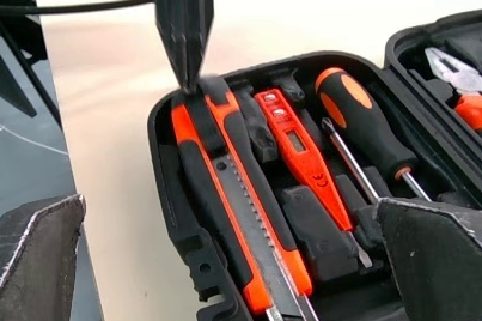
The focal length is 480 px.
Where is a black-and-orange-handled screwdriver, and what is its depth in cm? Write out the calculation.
Location: (367, 126)
Edge pixels: (360, 150), (388, 125)
Size in the image = sqrt((388 - 360)^2 + (150 - 125)^2) = 38 px
Physical size: about 1.9 cm
Depth = focal length * physical size / size in the image = 480 * 1.9 / 38 = 24.0 cm
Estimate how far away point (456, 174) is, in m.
0.229
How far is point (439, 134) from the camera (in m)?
0.240
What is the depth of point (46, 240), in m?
0.079
